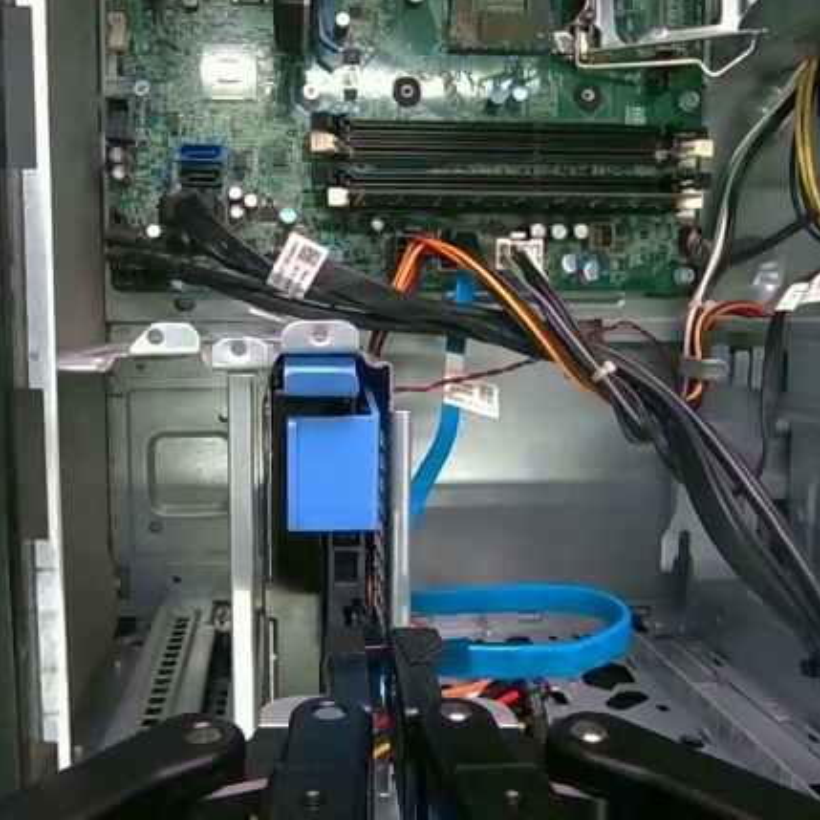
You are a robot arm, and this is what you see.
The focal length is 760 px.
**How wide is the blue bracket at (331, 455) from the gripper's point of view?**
21 millimetres.

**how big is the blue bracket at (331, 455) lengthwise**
40 millimetres.

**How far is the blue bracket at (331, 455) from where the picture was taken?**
172 millimetres.

